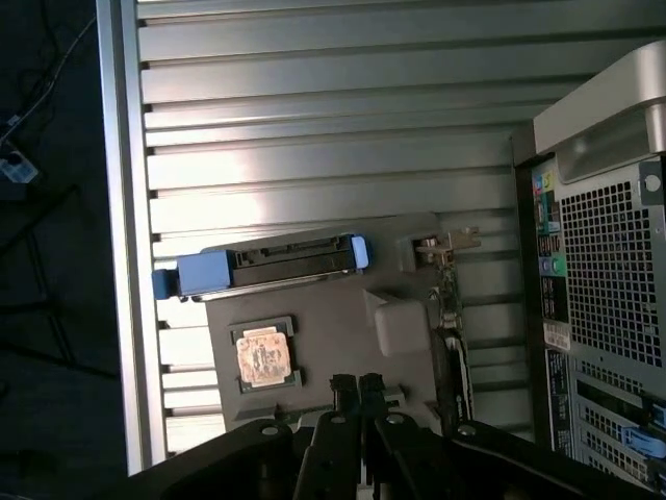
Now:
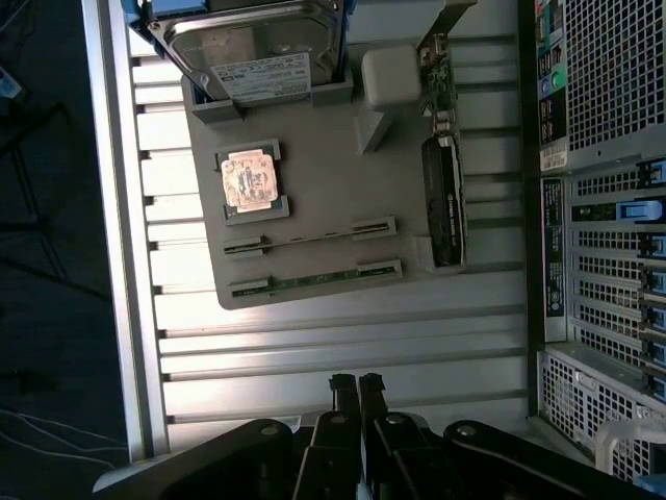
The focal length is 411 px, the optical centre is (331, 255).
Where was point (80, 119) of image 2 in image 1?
[93, 200]
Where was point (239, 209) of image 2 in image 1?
[254, 384]
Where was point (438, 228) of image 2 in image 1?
[447, 416]
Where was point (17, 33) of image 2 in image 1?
[37, 121]
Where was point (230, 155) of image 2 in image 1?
[245, 333]
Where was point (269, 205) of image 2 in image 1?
[282, 380]
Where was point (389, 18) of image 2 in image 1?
[395, 194]
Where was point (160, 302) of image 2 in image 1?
hidden
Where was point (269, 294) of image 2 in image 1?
hidden
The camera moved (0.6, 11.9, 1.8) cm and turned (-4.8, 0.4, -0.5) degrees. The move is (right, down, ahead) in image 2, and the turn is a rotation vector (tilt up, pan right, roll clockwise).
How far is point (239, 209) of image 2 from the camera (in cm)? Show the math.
Match in image 1: (254, 384)
Lens distortion: small
Corrected for the turn = (254, 384) rotated by (4.8, -0.4, 0.5) degrees = (252, 347)
Shift in y = 347 - 209 = 138 px
Pixels from centre = 347 - 255 = 92 px
Depth = (focal length * move down - pixels from centre * move ahead) / shift = (411 * 11.9 - 92 * 1.8) / 138 = (4890.9 - 165.6) / 138 = 4725.3 / 138 = 34.2 cm
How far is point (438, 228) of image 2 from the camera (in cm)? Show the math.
Match in image 1: (447, 416)
Lens distortion: small
Corrected for the turn = (447, 416) rotated by (4.8, -0.4, 0.5) degrees = (439, 378)
Shift in y = 378 - 228 = 150 px
Pixels from centre = 378 - 255 = 123 px
Depth = (focal length * move down - pixels from centre * move ahead) / shift = (411 * 11.9 - 123 * 1.8) / 150 = (4890.9 - 221.4) / 150 = 4669.5 / 150 = 31.1 cm
